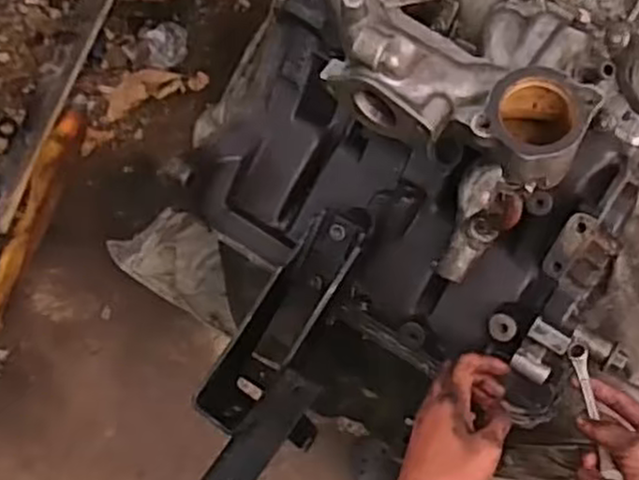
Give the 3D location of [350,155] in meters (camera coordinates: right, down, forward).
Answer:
(0.031, -0.069, 0.626)

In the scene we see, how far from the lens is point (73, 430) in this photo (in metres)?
1.37

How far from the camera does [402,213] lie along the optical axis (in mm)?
589

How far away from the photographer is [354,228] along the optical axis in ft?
1.91

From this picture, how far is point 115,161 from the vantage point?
1.44 meters

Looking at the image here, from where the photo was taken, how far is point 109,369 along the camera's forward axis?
1.36 metres

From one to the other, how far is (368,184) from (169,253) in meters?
0.29

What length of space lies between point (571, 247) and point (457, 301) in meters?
0.11

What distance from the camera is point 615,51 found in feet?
1.59

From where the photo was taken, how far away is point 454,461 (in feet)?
1.53

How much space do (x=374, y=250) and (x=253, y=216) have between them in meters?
0.11

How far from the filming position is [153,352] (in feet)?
4.40

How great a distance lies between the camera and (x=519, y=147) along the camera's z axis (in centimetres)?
43.9

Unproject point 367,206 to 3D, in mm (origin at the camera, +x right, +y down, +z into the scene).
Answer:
(44, -26, 615)

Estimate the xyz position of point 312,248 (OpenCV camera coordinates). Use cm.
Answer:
(-0.2, 0.9, 60.2)
